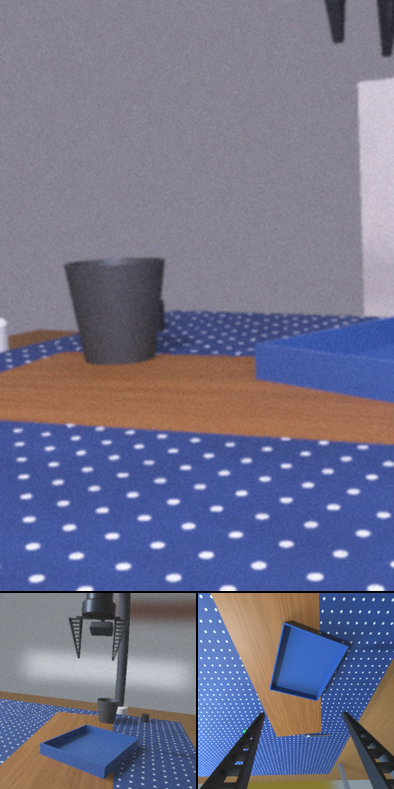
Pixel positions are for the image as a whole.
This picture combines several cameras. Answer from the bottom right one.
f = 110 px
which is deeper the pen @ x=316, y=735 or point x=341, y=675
The pen @ x=316, y=735.
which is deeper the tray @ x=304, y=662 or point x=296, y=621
The tray @ x=304, y=662.
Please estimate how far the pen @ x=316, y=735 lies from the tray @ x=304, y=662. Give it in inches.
~15.2 in
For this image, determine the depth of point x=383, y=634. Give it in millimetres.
The depth is 276 mm.
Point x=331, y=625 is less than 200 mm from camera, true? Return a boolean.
False
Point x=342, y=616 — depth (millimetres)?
The depth is 252 mm.
